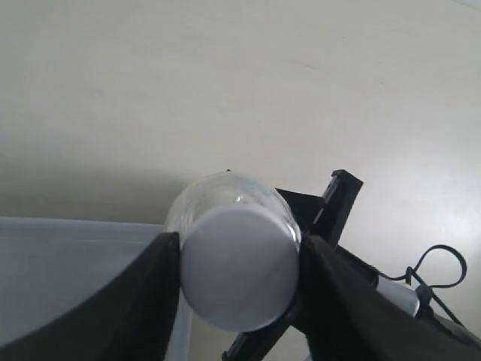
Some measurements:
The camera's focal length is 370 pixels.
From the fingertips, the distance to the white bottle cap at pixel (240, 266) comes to 2 cm.
